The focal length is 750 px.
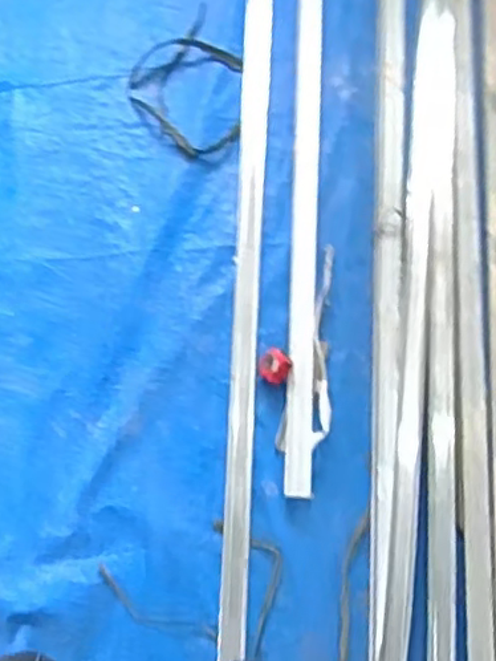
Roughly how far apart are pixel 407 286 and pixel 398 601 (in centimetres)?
67.8

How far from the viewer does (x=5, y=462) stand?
144.3 cm

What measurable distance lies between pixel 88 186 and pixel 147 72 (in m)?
0.33

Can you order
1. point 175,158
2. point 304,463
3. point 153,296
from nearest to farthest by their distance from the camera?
1. point 304,463
2. point 153,296
3. point 175,158

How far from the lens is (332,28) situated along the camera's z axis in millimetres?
2030

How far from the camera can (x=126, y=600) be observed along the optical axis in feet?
4.41

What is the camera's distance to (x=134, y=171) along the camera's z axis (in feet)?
5.87

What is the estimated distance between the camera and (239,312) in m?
1.64

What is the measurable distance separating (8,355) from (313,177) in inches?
31.32

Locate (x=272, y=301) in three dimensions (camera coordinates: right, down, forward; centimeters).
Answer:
(5.0, -5.4, 165.2)

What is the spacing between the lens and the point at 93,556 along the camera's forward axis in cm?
138.1

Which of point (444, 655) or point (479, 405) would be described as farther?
point (479, 405)

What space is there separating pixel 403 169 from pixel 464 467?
28.15 inches

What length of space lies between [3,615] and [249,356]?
0.70 meters

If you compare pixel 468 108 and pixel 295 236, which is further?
pixel 468 108

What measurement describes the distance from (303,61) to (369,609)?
130.0cm

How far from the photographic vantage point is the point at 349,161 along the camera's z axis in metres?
1.83

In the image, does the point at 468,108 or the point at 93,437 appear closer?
the point at 93,437

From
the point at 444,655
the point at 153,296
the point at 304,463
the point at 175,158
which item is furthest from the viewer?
the point at 175,158

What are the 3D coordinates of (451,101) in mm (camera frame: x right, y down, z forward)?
(473, -523, 1920)

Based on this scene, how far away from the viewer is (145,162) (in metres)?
1.80

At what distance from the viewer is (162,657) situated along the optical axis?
51.40 inches

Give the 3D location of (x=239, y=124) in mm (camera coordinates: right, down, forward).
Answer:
(-25, -467, 1857)
